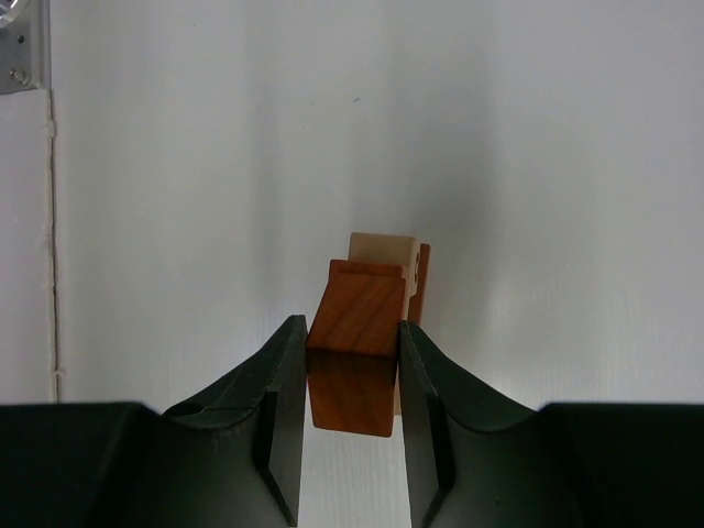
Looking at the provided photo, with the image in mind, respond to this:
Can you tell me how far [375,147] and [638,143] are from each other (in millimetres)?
161

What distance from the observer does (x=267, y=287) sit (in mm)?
306

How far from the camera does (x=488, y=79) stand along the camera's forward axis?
0.910ft

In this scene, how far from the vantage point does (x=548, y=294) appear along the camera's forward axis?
268 millimetres

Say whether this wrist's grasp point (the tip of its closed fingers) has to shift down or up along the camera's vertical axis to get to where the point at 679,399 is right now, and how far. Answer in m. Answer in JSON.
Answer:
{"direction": "down", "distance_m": 0.056}

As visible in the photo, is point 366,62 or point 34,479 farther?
point 366,62

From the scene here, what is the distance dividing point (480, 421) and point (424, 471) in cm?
3.3

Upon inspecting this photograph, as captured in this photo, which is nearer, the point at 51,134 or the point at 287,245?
the point at 287,245

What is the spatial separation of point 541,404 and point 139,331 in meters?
0.290

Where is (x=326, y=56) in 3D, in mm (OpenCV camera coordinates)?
(-24, -148, 300)

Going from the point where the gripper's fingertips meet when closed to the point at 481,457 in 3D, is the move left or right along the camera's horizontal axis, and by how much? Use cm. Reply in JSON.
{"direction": "right", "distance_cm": 1.7}

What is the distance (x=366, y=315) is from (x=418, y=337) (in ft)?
0.094

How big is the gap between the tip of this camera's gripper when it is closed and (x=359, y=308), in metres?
0.008

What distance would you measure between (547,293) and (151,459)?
265 mm

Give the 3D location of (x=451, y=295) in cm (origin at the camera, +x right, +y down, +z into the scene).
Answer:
(5.9, 1.7, 28.1)

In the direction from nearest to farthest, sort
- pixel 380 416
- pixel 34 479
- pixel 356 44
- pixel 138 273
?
pixel 34 479, pixel 380 416, pixel 356 44, pixel 138 273

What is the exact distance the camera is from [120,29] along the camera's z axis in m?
0.334

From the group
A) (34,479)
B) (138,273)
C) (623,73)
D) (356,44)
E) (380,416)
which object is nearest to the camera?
(34,479)

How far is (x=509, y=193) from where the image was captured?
0.274m

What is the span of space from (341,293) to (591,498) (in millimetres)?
126

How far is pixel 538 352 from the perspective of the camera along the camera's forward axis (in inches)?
10.60

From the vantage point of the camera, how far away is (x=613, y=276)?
0.856ft

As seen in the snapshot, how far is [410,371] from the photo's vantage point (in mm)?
111

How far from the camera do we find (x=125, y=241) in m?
0.331

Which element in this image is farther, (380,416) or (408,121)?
(408,121)

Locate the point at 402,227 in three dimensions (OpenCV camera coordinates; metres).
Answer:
(0.028, -0.028, 0.288)

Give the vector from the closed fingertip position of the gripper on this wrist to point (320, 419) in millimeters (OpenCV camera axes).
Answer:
(-11, 33, 7)
